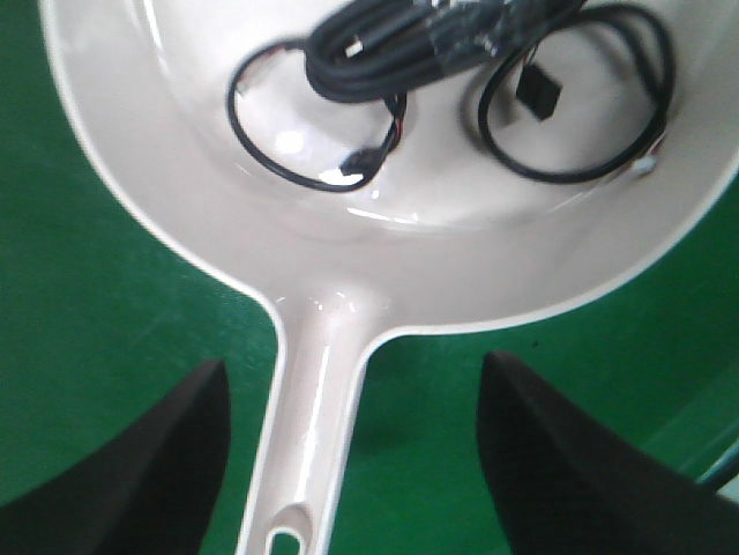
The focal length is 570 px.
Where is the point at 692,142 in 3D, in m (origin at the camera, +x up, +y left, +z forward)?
(0.034, -0.104, 0.175)

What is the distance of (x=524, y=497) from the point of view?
3.67 inches

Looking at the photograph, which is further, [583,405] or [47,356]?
[47,356]

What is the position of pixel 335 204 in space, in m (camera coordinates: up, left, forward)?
(0.020, 0.007, 0.232)

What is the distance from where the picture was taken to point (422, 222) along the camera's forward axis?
0.229m

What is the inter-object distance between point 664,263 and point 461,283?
3.51 inches

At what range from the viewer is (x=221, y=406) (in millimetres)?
113

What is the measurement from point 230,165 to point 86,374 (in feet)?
0.465

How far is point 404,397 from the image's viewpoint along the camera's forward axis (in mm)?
260

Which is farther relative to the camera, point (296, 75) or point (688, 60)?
point (296, 75)

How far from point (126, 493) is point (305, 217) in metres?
0.161

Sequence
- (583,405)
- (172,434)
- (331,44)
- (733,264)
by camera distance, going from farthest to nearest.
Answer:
(583,405) → (733,264) → (331,44) → (172,434)

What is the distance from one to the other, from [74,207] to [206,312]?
0.075m

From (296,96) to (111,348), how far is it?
157mm

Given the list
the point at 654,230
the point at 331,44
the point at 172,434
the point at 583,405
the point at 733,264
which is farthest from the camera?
the point at 583,405

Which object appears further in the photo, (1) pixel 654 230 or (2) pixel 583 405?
(2) pixel 583 405

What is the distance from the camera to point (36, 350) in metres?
0.292

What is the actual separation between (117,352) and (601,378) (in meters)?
0.224

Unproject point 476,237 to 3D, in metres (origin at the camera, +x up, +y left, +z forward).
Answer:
(0.006, -0.047, 0.217)

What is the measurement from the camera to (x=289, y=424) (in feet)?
0.627

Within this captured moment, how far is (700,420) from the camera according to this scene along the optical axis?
0.235 meters

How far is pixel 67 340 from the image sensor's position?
0.940ft

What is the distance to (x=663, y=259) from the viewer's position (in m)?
0.218
